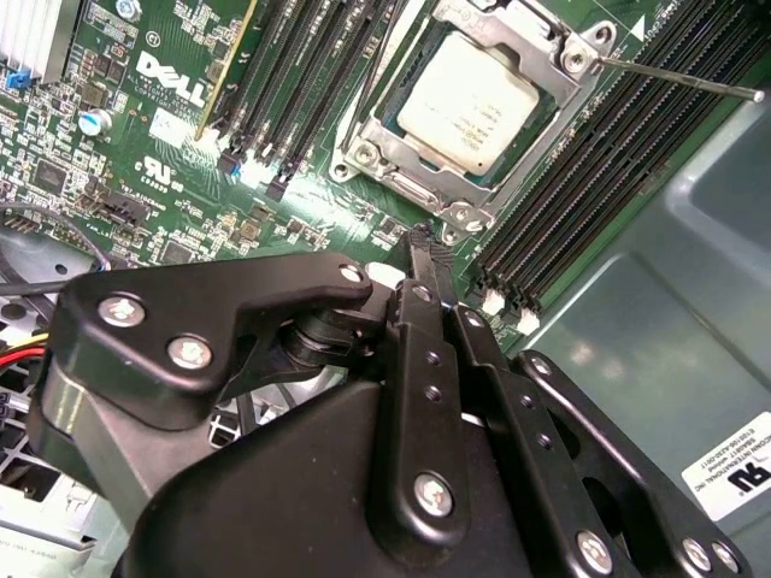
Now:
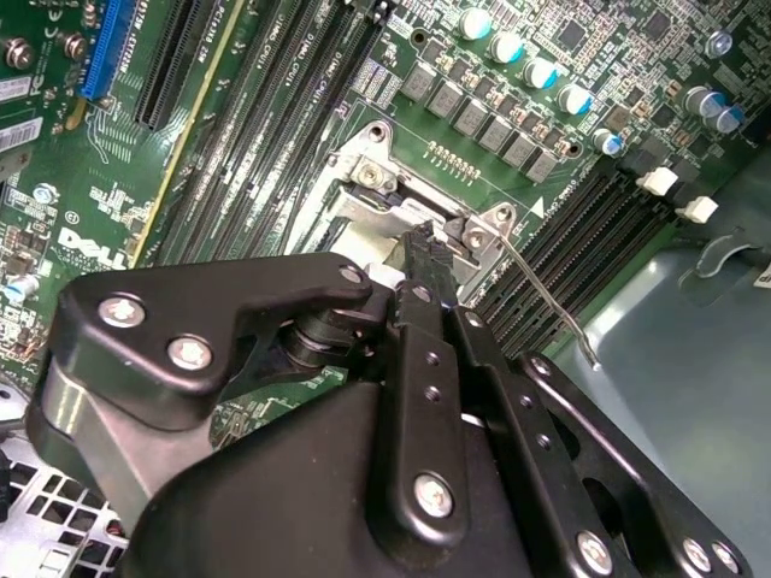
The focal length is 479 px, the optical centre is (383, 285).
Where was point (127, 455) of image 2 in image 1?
on the gripper
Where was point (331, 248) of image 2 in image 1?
[425, 69]
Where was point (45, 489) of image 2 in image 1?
hidden
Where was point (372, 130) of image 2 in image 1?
out of view
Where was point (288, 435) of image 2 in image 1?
on the gripper
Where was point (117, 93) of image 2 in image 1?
out of view
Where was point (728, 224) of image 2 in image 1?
out of view
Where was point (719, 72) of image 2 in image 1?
out of view
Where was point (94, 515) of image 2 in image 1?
hidden
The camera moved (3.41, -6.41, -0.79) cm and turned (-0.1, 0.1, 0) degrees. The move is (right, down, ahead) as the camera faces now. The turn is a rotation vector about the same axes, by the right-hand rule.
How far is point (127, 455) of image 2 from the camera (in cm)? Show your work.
Same point in image 1: it moves with the camera, so can't triangulate
Estimated depth ≈ 6.3 cm
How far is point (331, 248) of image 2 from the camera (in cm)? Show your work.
Same point in image 1: (425, 69)
Lens distortion: small
With the camera's turn undone = (425, 69) rotated by (0.1, -0.1, 0) degrees = (424, 68)
Disparity in y = 68 − 248 = -180 px
Pixels from centre = 68 − 285 = -217 px
Depth = (focal length × move down − pixels from centre × move ahead) ÷ disparity = (479 × (-6.41) − (-217) × (-0.79)) ÷ (-180) = (-3070.39 − 171.43) ÷ (-180) = -3241.82 ÷ (-180) = 18.0 cm
